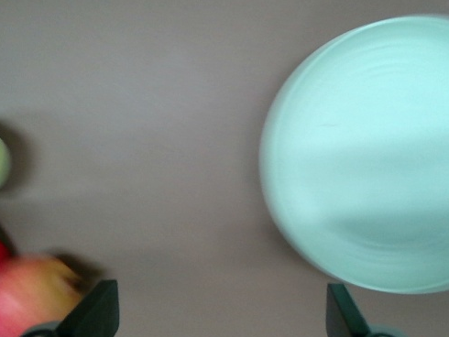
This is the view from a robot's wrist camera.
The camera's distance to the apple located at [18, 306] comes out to 30.5 cm.
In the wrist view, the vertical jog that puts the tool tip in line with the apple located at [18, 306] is 8.3 cm down.
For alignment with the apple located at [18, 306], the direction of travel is left.
